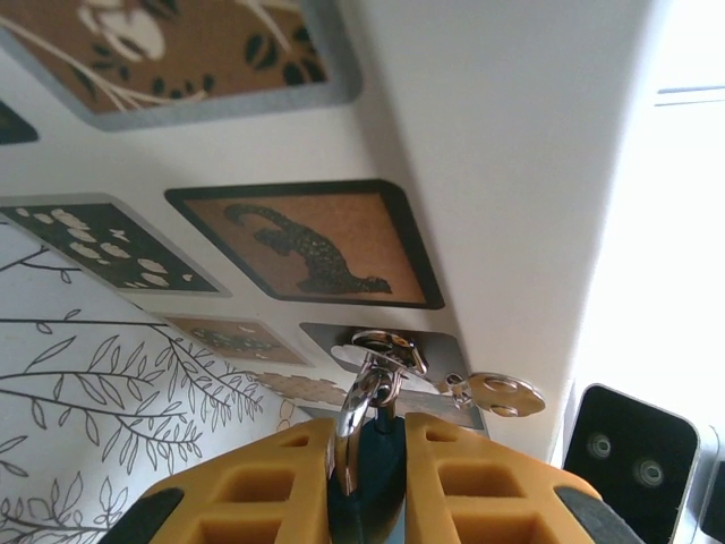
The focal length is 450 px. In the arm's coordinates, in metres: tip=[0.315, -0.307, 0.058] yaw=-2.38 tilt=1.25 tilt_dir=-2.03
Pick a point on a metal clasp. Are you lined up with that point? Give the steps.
Metal clasp: pixel (391, 346)
Going straight down, the gripper lands at: (188, 409)
Gap right in the picture ≈ -0.010 m (as if seen from straight overhead; perspective puts the point's pixel right of the landing spot)
Gap up in the picture ≈ 0.024 m
Picture right, in the arm's axes = (cos(yaw), sin(yaw)) = (cos(-2.38), sin(-2.38)) = (-0.724, -0.690)
Picture up, in the arm's axes = (-sin(yaw), cos(yaw)) = (0.690, -0.724)
Move = gap right · picture right + gap up · picture up = -0.010 · (-0.724, -0.690) + 0.024 · (0.690, -0.724) = (0.024, -0.010) m
Target = tip + move = (0.315, -0.307) + (0.024, -0.010) = (0.339, -0.317) m
Distance to move = √(0.024² + (-0.010)²) = 0.026 m
Lined up (within 0.02 m)? 0.026 ≥ 0.02, so no
